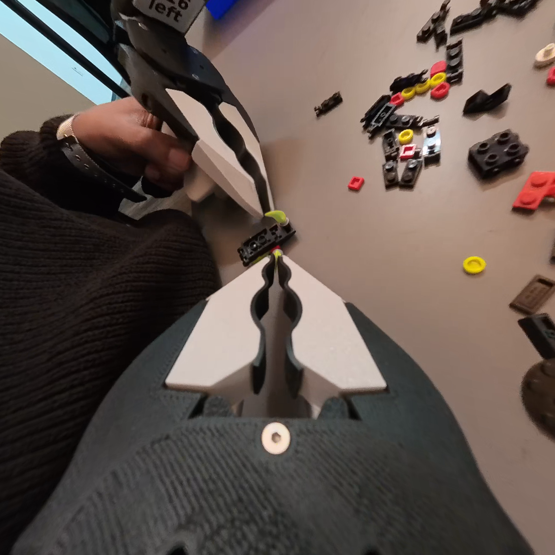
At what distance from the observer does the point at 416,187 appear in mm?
136

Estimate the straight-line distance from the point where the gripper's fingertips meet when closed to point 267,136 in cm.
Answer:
13.8

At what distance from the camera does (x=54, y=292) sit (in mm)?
140

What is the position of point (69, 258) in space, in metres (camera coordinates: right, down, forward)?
(-0.139, -0.012, 0.156)

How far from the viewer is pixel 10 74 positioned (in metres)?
2.407

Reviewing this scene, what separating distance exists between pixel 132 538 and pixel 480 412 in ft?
0.413

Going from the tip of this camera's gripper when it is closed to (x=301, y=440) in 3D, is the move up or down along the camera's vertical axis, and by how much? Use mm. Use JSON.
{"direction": "down", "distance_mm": 49}

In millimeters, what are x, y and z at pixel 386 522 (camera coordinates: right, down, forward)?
(19, 42, 40)

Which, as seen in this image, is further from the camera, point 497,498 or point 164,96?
point 164,96

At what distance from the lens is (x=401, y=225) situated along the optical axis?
0.136 meters

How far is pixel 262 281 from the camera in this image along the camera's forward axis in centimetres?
10.6

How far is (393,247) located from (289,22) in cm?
28.5

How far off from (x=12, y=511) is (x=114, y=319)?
82 mm

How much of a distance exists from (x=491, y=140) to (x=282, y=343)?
158mm

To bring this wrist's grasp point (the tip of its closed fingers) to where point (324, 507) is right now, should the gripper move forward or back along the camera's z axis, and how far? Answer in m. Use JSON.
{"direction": "back", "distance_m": 0.112}

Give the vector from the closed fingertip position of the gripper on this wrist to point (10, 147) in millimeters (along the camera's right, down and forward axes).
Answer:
(-233, -99, 50)

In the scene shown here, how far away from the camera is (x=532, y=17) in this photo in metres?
0.126

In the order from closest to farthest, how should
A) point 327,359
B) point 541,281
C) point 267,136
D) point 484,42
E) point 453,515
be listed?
1. point 453,515
2. point 327,359
3. point 541,281
4. point 484,42
5. point 267,136

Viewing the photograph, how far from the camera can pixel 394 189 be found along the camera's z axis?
0.143m

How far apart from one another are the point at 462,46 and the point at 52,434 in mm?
302

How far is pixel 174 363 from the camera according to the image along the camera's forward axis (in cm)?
7.0

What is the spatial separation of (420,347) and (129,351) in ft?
0.519

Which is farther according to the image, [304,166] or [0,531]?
[304,166]

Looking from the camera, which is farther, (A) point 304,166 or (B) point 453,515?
(A) point 304,166

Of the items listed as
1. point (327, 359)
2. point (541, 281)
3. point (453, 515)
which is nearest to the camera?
point (453, 515)

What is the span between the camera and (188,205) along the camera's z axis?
266 mm

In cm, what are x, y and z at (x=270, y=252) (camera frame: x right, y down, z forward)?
(-0.5, -1.9, 17.2)
